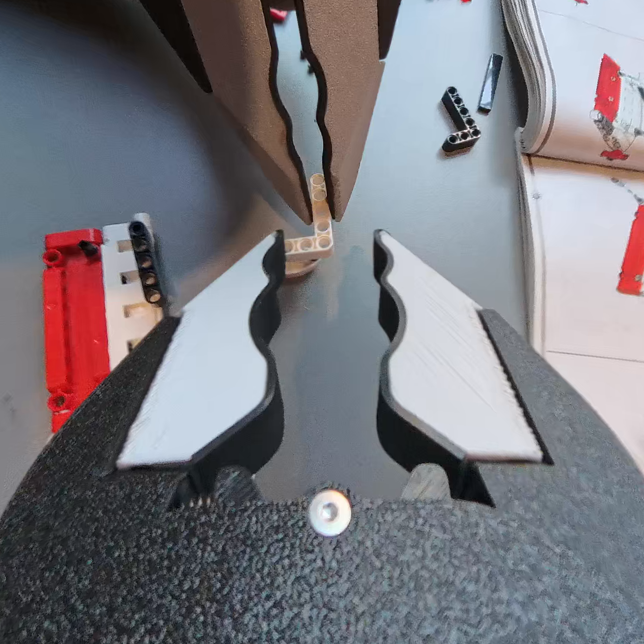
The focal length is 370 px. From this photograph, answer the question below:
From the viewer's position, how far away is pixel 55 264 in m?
0.17

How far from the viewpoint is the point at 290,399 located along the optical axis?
7.10 inches

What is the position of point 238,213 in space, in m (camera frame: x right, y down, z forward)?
(-0.044, -0.059, 0.193)

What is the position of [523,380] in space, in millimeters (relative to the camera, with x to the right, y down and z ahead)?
(42, 11, 78)

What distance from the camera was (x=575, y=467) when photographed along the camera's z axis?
0.06 metres

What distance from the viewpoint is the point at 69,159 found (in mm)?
189

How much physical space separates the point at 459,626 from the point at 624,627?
19mm

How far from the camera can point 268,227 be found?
0.634ft

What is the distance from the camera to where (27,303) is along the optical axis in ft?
0.58

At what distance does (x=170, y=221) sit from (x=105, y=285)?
4.4 cm

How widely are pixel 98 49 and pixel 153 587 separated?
10.53 inches

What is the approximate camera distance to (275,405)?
76 millimetres

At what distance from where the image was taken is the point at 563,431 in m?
0.07

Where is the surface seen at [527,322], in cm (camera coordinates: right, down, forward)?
(11.0, -0.2, 19.9)

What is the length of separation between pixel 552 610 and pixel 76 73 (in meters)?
0.28

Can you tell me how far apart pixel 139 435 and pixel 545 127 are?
0.24 meters

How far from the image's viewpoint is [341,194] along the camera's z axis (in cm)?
14.9

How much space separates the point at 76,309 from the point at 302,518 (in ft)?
0.53
